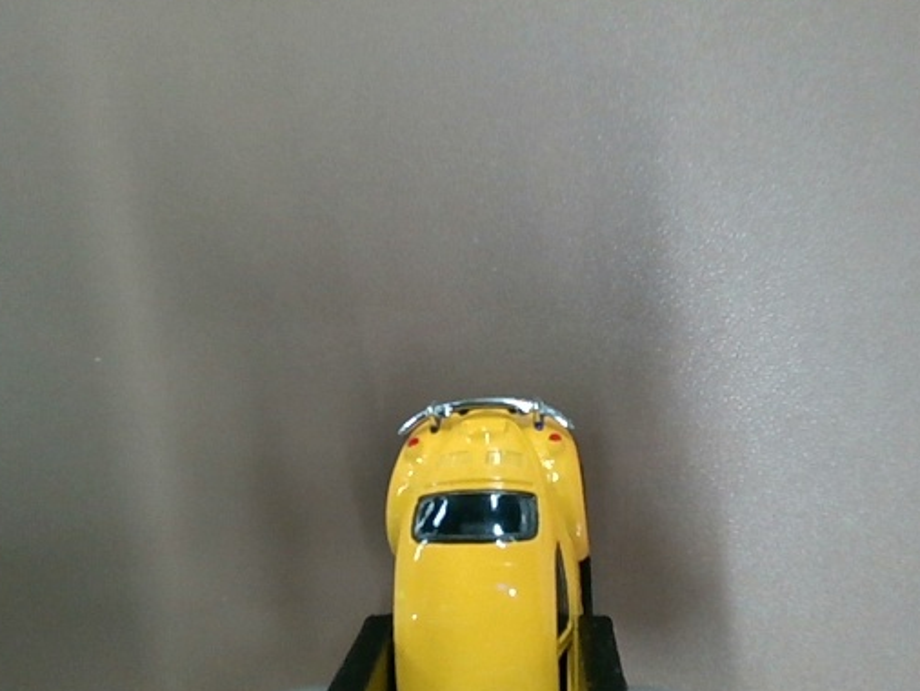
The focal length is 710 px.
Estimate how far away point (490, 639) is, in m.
0.14
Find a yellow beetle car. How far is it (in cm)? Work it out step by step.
Position in the image: (486, 508)
Edge pixels: (393, 607), (582, 607)
Apparent size = 582 - 393 = 189 px
Real size: about 3.9 cm
Depth = focal length * real size / apparent size = 710 * 3.9 / 189 = 14.7 cm
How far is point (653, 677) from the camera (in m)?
0.17
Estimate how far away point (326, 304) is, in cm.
17.3
